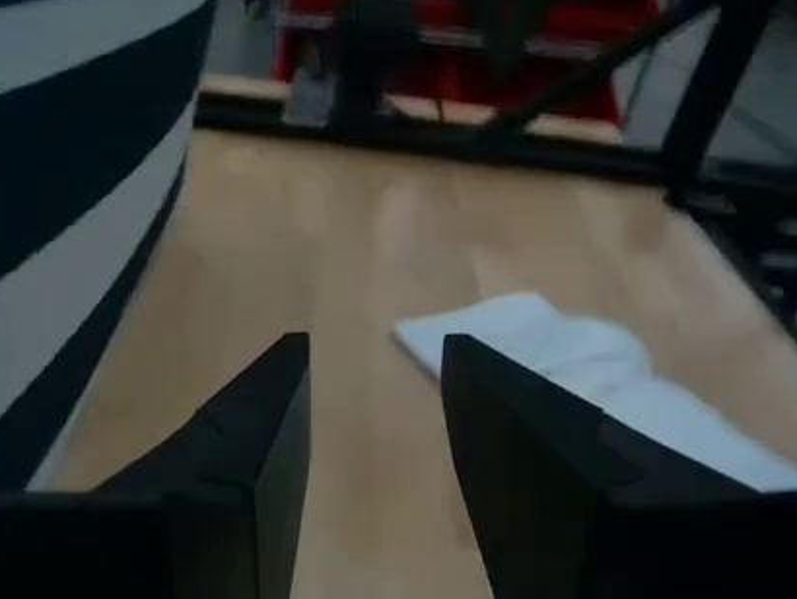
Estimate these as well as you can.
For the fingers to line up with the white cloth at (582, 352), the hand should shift sixteen centimetres to the right.
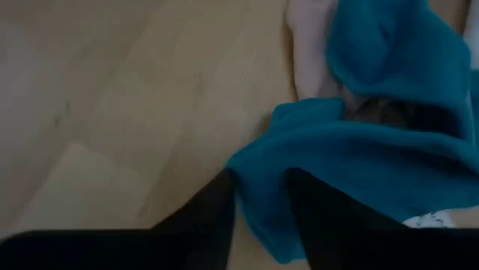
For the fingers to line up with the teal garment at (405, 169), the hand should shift six centimetres to the right.
